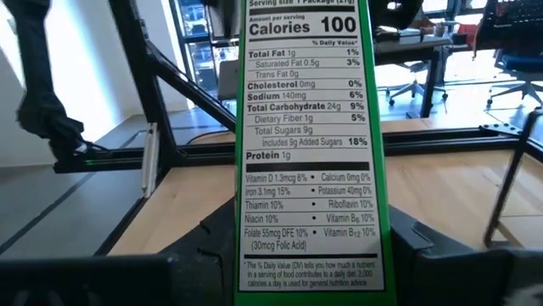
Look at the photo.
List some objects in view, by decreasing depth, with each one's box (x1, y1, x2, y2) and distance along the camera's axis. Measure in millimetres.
gray office chair: [386, 62, 448, 106], 3120 mm
gray office chair: [487, 71, 543, 107], 2898 mm
blue office chair: [487, 54, 543, 107], 2719 mm
black desk: [374, 36, 451, 118], 902 mm

